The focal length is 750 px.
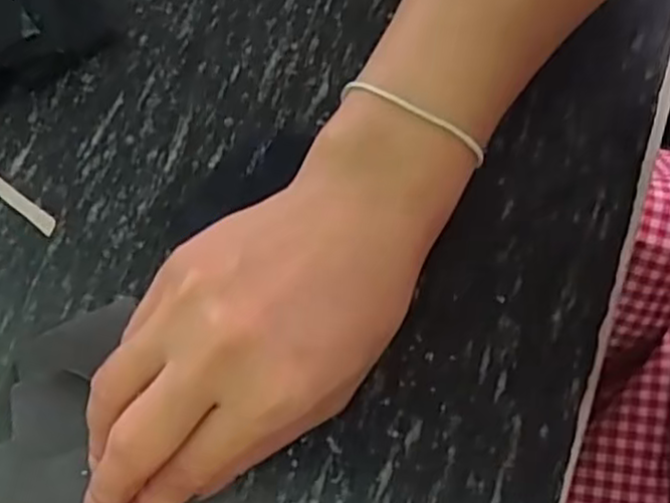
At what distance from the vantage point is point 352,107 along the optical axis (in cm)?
25.5

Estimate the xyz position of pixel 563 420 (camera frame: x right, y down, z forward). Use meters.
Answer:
(0.084, 0.063, 0.287)

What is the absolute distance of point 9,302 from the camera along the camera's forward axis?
0.951 ft

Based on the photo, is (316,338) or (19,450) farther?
(19,450)

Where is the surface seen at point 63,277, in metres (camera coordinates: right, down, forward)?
(-0.111, 0.011, 0.295)

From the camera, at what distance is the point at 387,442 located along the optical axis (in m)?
0.281

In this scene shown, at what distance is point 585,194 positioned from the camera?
1.055 ft

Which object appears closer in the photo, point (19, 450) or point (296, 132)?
point (19, 450)

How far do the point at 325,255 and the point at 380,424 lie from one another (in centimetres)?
8.5

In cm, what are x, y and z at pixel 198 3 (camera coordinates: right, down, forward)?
(-6.4, -11.4, 34.3)

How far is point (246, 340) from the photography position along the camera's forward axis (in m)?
0.210

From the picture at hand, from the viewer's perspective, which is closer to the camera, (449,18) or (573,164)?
(449,18)

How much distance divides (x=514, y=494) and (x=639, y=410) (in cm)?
17.9

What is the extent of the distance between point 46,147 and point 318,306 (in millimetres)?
164

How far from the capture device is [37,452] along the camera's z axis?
262 millimetres

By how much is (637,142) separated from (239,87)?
0.172 meters

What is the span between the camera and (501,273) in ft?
1.007

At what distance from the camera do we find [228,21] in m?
0.341

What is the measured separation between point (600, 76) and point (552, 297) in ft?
0.350

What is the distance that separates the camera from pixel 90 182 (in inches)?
12.21

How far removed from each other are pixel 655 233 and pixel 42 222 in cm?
31.9

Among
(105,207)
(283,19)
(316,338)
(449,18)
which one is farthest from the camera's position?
(283,19)

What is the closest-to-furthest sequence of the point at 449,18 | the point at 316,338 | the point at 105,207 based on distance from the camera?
the point at 316,338 → the point at 449,18 → the point at 105,207
